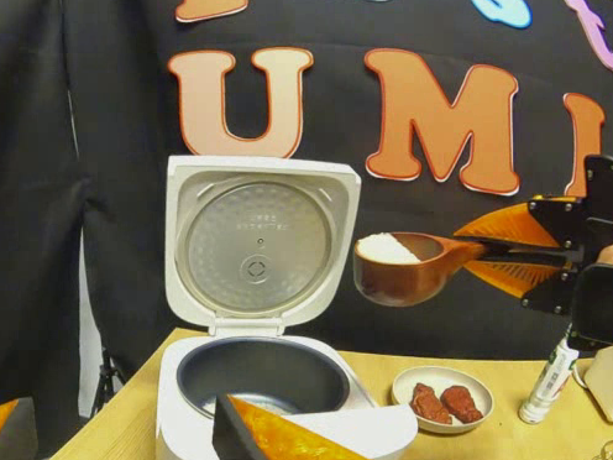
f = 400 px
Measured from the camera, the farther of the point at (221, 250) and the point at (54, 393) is the point at (54, 393).
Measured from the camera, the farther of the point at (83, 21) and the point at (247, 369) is the point at (83, 21).
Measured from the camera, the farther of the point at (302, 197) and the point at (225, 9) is the point at (225, 9).
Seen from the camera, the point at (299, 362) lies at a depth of 52 cm.
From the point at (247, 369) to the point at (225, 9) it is 87 cm.
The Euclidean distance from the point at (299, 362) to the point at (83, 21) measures 106 cm.
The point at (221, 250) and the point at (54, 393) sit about 82 cm from each other.
